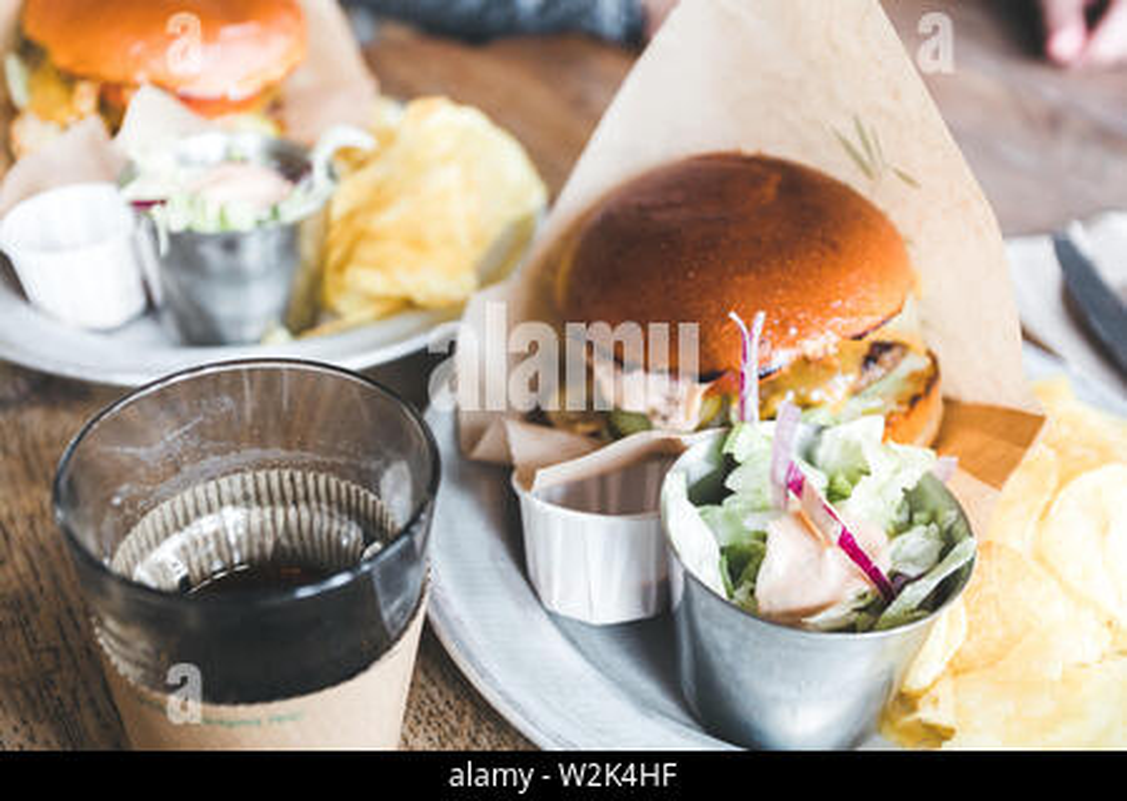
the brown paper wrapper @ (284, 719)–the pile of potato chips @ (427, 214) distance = 273 mm
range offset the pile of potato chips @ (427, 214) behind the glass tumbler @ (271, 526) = 188 mm
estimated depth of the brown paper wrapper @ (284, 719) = 348 mm
